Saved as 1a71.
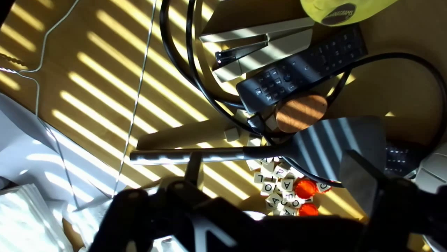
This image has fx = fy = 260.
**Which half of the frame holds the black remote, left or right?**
Right

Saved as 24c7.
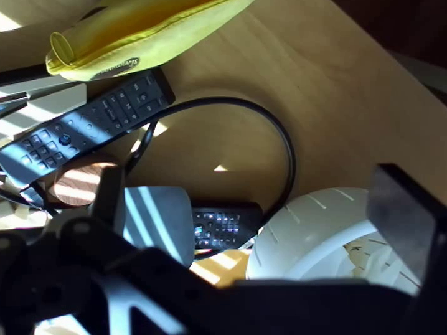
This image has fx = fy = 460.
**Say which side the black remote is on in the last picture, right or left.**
Left

